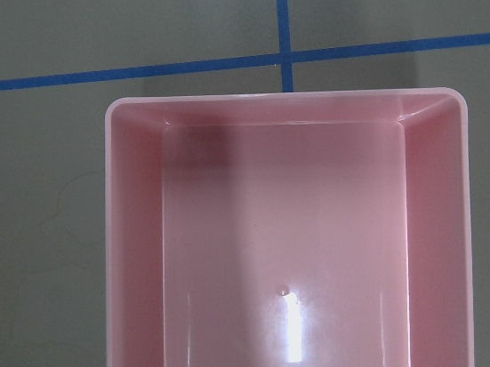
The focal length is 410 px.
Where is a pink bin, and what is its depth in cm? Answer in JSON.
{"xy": [288, 229], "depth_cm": 37.7}
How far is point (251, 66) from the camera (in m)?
0.39
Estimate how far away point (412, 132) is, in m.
0.35
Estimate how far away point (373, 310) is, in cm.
36.7
